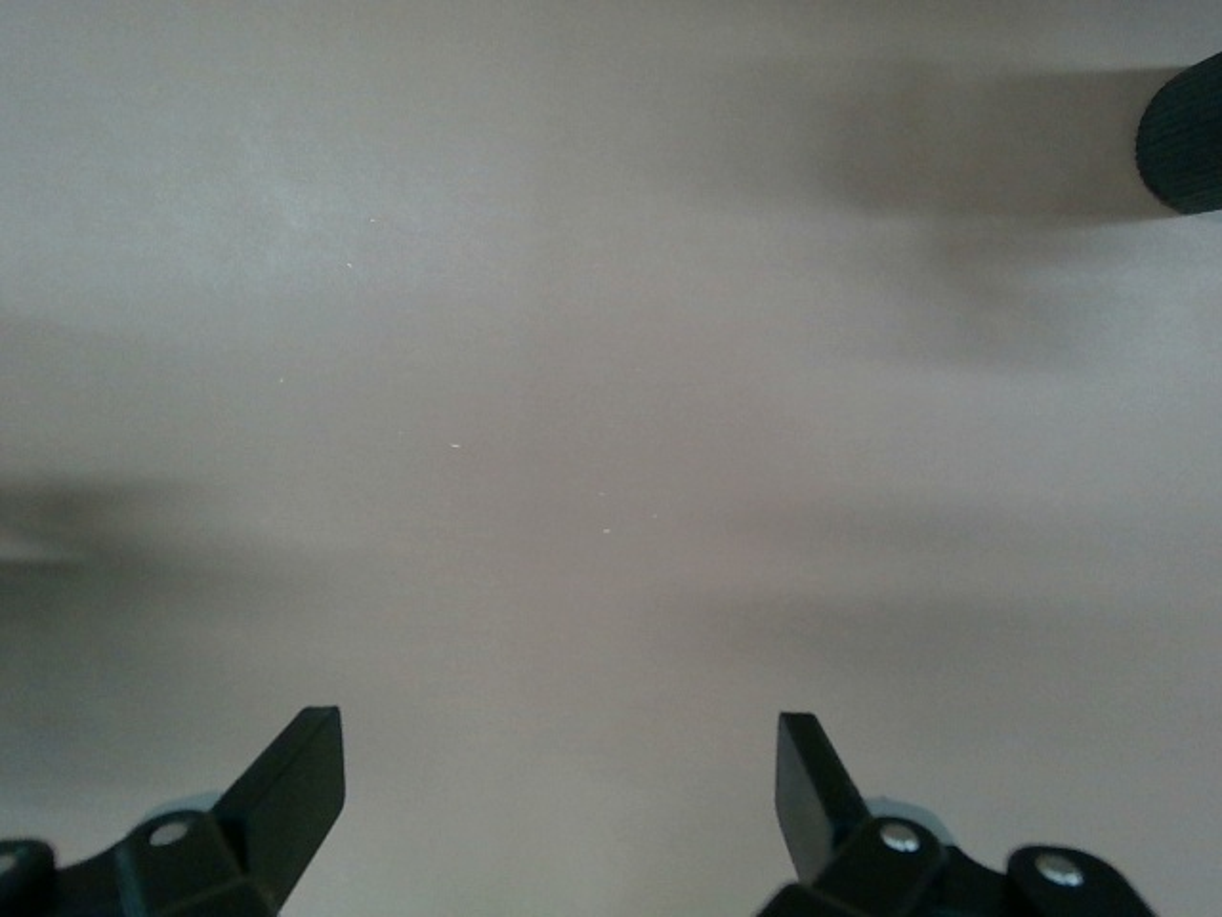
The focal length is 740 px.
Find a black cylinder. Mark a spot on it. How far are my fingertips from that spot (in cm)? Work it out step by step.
Where the fingertips would meet: pixel (566, 730), depth: about 16.4 cm
Black cylinder: pixel (1180, 123), depth: about 44.5 cm
Forward = object depth - fingertip depth = 44.5 - 16.4 = 28.1 cm
Right of the fingertips: about 35.4 cm
Down from the fingertips: about -26.5 cm
Total distance = sqrt(forward^2 + right^2 + down^2) = sqrt(28.1^2 + 35.4^2 + (-26.5)^2) = 52.4 cm
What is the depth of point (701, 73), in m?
0.490
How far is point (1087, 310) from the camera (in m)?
0.516
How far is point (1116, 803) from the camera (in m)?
0.583
